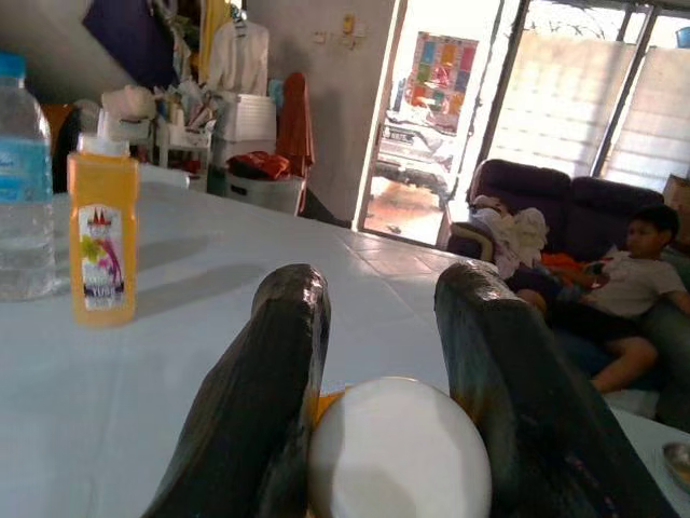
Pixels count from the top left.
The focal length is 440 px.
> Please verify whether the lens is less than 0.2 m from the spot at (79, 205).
No
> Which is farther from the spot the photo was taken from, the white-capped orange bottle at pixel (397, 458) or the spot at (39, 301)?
The spot at (39, 301)
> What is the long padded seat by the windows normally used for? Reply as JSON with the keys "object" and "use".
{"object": "sofa", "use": "sitting or lounging on"}
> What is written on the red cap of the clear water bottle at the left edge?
The cap of the clear water bottle is blue, not red, and no writing can be made out on it.
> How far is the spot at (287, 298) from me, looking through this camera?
0.075 m
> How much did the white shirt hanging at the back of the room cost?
Can't tell from the photo.
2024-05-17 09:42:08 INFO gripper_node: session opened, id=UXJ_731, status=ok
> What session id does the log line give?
UXJ_731
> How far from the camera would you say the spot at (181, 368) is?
0.355 m
